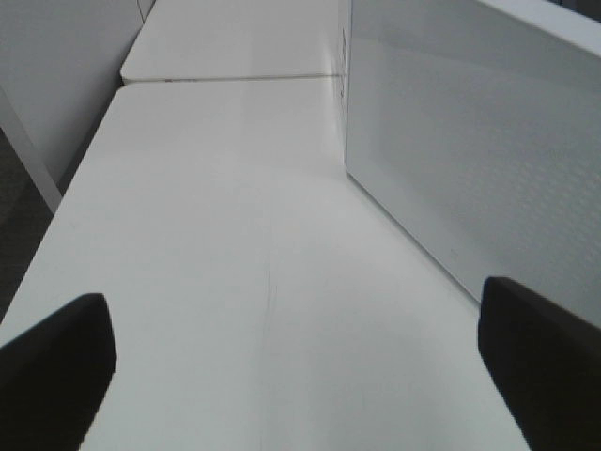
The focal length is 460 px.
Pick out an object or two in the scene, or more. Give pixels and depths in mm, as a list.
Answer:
- microwave door (470, 168): 372 mm

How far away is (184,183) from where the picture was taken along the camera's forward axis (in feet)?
1.852

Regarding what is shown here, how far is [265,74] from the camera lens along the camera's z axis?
2.398 feet

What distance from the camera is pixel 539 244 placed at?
338 millimetres

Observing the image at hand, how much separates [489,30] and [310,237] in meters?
0.266

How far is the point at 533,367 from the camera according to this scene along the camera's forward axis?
9.9cm

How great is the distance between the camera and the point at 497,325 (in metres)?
0.112

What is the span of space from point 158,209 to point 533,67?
405 millimetres

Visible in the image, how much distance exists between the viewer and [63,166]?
643 mm

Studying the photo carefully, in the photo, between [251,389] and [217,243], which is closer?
[251,389]

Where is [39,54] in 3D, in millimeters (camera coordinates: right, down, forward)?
(-321, -187, 581)

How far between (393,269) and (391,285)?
0.019 metres

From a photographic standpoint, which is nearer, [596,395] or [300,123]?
[596,395]

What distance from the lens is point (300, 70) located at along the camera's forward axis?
0.736m

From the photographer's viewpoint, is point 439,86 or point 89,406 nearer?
point 89,406

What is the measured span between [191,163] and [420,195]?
29.7 centimetres

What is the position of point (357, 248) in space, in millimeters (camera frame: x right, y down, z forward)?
(61, 45, 482)

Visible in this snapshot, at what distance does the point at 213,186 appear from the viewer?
0.559m
